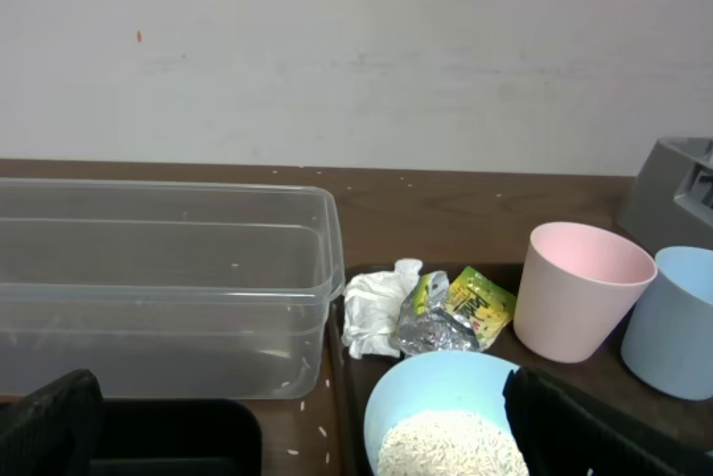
Question: Suppose a grasp at the current spot misses the pink cup. Seen from the camera, which side of the empty grasp is the pink cup on, right or left?
Answer: Right.

Question: Dragging the pink cup to the right in the image: away from the centre or toward the centre?
Answer: Away from the centre.

